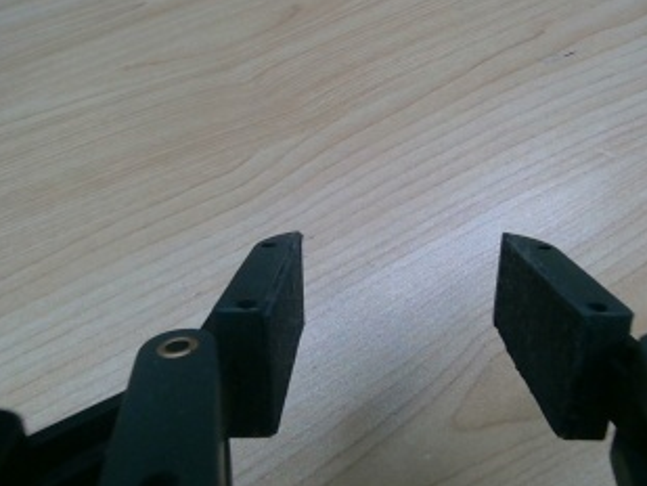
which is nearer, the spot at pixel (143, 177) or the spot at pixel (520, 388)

the spot at pixel (520, 388)

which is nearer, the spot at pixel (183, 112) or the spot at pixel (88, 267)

the spot at pixel (88, 267)

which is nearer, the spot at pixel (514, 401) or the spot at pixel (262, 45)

the spot at pixel (514, 401)

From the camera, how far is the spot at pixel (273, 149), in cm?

19.3 cm

